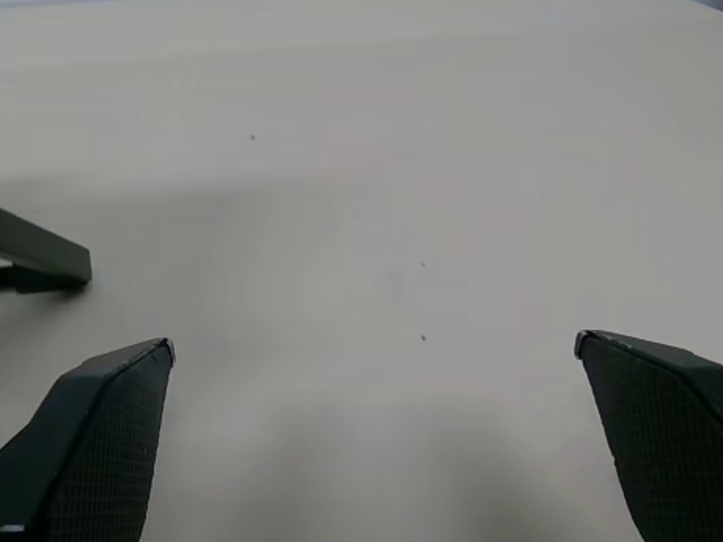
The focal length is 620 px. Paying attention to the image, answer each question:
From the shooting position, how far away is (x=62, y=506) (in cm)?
5.8

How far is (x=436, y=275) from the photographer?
20.5 centimetres

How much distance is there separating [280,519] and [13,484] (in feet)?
0.25

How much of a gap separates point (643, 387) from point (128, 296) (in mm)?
157

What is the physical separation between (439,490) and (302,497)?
3.0 cm

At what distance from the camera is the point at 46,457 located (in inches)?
2.39

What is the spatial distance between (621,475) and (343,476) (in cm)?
6.4

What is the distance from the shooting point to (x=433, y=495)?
0.13 metres

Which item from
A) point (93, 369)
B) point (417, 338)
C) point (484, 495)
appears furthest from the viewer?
point (417, 338)

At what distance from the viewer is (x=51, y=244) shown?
164 mm

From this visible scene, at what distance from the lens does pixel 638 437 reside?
0.09m

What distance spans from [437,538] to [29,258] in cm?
11.9

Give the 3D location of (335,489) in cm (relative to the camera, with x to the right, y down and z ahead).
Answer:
(-0.6, 4.8, 13.5)

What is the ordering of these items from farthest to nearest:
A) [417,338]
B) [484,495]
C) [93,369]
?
[417,338]
[484,495]
[93,369]

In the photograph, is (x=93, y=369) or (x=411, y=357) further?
(x=411, y=357)

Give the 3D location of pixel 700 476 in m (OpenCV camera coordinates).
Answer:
(0.039, 0.024, 0.073)

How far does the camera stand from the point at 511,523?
12.7 centimetres

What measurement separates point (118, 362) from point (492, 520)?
8.6 cm

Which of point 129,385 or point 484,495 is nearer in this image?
point 129,385

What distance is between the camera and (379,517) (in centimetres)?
13.1

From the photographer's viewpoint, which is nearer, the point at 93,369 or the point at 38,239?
the point at 93,369

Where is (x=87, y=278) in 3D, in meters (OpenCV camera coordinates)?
(-0.088, 0.002, 0.193)

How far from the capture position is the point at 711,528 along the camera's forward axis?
7.1 cm
